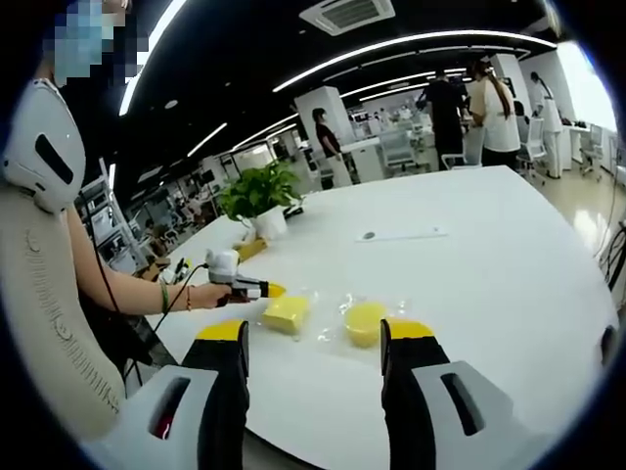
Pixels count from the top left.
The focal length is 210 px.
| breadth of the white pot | 13.5 cm. |
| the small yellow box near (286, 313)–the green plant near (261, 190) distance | 54.6 cm. |
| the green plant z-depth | 80.6 cm. |
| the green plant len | 35.7 cm. |
